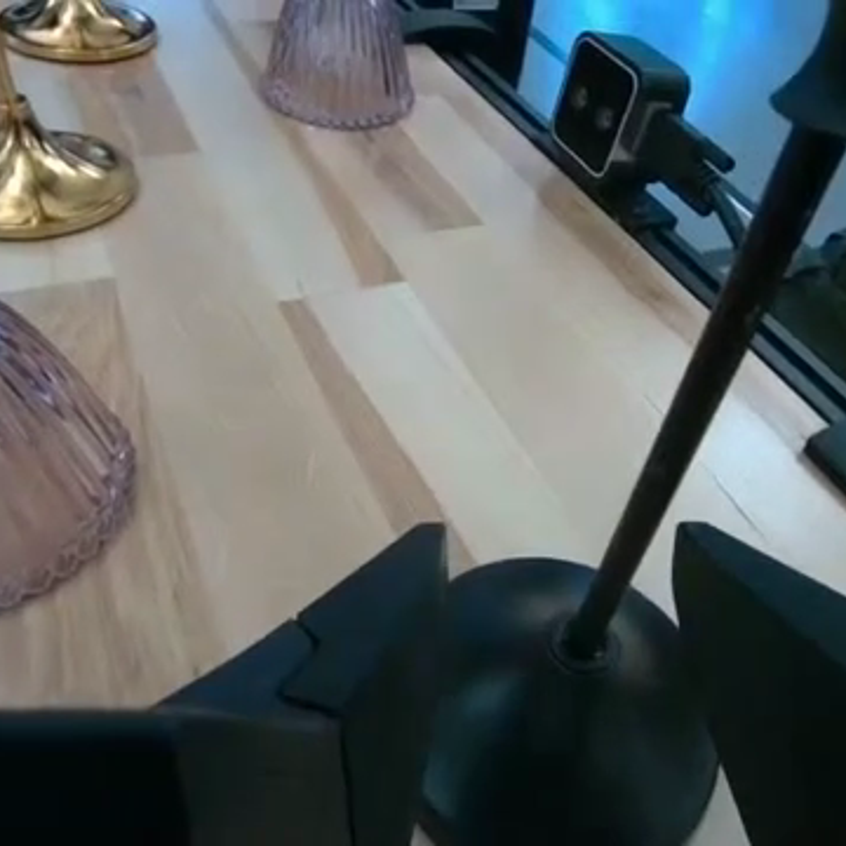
Which way is the shiny gold candlestick at (x=38, y=184), left or right of the gripper jaws? Answer: Left
Estimate how far from the lens the shiny gold candlestick at (x=38, y=184) is. Round it. Answer: Roughly 0.25 m
How far in front of the tool tip does the black holder at (x=572, y=755) sit along the approach axis, ignoring sideways offset? Round it. Answer: Roughly 0.02 m
Homework: given the wrist camera view, must the robot's hand move up or down to point directly at the black holder at (x=572, y=755)? Answer: Down
